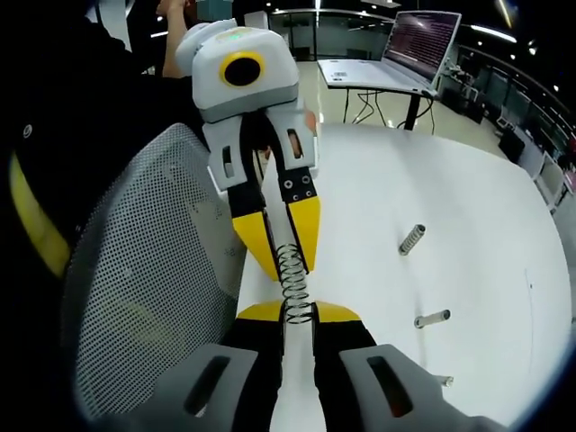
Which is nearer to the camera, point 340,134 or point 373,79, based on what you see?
point 373,79

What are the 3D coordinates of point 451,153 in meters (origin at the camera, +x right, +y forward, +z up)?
(0.438, 0.375, 0.185)

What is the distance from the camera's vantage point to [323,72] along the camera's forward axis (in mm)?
359

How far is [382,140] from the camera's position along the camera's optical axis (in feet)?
1.307

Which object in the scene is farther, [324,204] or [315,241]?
[324,204]

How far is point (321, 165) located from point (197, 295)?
30.0cm

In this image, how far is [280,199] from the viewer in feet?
1.001

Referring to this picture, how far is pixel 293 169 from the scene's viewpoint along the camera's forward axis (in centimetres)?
12.7

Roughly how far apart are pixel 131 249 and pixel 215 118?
0.140 m

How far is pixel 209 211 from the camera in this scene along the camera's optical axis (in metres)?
0.225

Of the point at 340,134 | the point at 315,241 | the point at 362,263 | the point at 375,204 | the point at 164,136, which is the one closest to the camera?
the point at 315,241

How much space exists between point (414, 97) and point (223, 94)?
0.641 meters

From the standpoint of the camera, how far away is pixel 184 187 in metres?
0.192

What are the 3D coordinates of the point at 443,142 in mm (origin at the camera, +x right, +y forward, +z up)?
(441, 404, 228)

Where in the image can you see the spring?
[292, 283]

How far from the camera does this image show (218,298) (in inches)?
8.57

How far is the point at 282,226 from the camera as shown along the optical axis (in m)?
0.275
